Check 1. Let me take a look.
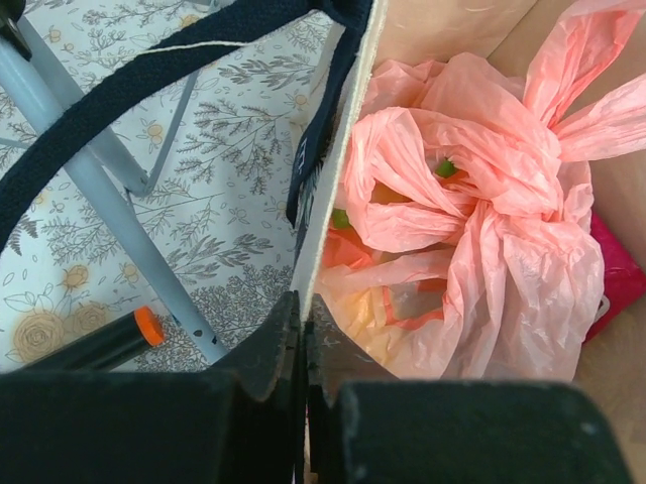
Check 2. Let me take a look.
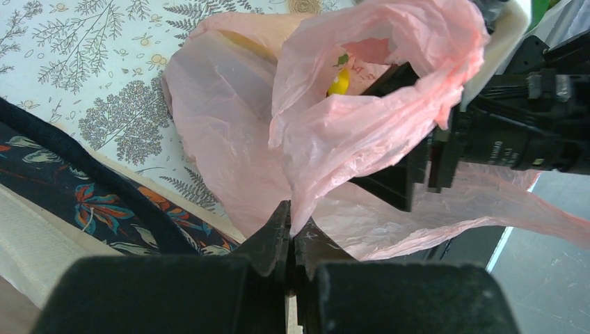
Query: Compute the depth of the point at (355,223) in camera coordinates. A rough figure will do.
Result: approx. 10 inches
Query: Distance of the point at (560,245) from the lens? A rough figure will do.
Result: approx. 16 inches
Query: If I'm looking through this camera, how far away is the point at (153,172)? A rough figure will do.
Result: approx. 13 inches
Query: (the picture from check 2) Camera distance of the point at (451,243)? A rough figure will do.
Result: approx. 15 inches
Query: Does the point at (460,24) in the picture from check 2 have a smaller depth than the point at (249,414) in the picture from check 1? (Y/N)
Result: N
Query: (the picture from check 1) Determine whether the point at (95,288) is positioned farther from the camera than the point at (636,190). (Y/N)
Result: Y
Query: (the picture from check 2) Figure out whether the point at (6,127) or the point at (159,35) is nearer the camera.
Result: the point at (6,127)
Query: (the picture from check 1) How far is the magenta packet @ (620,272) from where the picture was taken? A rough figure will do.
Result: approx. 10 inches
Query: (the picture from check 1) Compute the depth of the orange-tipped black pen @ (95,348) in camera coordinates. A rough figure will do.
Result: approx. 13 inches
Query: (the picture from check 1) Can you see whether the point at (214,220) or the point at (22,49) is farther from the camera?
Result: the point at (214,220)
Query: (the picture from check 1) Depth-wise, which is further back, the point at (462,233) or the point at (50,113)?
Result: the point at (462,233)
